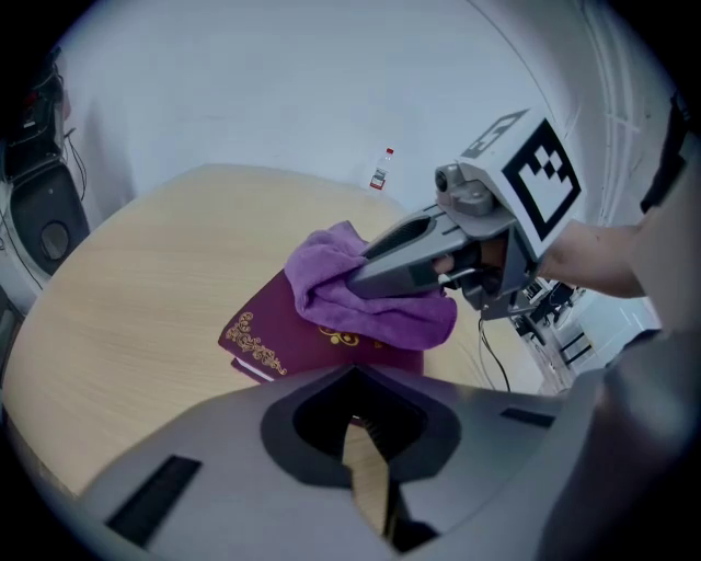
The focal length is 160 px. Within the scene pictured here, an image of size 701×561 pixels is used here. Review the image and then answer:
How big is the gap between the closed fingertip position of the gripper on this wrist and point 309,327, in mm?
45

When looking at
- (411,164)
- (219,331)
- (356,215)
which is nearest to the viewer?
(219,331)

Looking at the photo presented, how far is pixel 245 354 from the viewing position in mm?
96

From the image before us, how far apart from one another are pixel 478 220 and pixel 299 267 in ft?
0.461

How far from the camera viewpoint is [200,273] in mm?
172

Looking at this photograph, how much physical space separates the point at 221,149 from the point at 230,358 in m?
0.934

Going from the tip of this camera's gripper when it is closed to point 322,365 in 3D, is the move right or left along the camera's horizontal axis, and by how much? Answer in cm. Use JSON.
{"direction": "left", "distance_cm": 2.8}

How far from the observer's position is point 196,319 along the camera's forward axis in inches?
5.23

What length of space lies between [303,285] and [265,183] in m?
0.536

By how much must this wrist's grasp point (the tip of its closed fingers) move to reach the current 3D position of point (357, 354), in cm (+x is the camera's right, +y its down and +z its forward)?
(0.0, 1.0, 2.2)

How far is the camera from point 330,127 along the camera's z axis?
596 millimetres

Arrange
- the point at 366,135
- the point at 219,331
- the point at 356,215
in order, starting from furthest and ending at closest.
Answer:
the point at 366,135, the point at 356,215, the point at 219,331

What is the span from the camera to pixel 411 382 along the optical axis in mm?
77

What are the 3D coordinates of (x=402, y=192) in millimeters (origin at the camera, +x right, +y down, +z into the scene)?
(315, -512, 873)

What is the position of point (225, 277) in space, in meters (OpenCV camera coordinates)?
(-0.156, -0.003, 0.181)

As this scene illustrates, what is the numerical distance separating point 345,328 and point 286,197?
0.432 m

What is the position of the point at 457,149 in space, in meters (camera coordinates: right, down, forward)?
(0.640, -0.769, 0.717)

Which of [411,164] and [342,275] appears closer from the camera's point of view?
[342,275]

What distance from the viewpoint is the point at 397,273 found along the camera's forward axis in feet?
0.381

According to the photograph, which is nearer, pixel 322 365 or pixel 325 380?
pixel 325 380

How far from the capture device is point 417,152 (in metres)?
0.727

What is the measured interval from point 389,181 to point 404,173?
0.101 m

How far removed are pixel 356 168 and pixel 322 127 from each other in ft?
0.840

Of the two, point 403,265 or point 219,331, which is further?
point 219,331

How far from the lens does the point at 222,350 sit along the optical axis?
125 millimetres

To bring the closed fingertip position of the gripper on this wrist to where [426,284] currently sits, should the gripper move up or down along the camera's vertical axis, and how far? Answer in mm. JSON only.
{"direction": "up", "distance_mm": 50}

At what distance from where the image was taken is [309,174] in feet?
2.363
